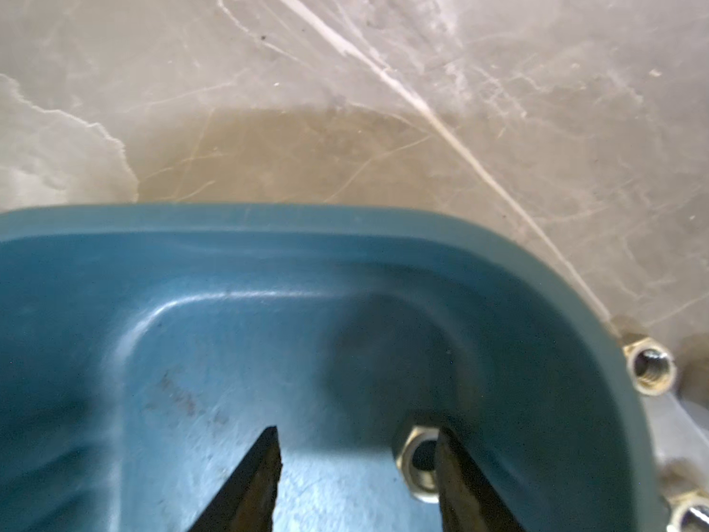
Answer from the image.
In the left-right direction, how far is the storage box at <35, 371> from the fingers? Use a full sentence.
Centering the tool tip on the storage box at <35, 371> calls for a sideways translation of 0.099 m to the left.

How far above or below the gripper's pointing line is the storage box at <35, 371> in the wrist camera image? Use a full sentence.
The up/down move of the end effector in its own frame that lines it up with the storage box at <35, 371> is 0.015 m up.

